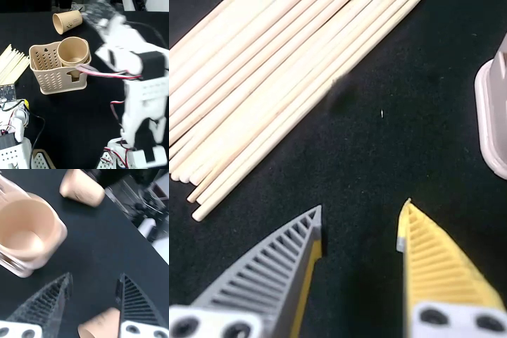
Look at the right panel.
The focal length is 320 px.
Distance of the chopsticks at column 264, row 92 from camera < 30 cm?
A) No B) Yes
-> B) Yes
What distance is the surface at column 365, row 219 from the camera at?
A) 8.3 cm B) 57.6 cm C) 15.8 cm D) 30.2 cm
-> C) 15.8 cm
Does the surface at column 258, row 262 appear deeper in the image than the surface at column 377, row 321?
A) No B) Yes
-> A) No
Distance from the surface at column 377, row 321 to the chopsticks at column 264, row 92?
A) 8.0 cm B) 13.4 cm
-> B) 13.4 cm
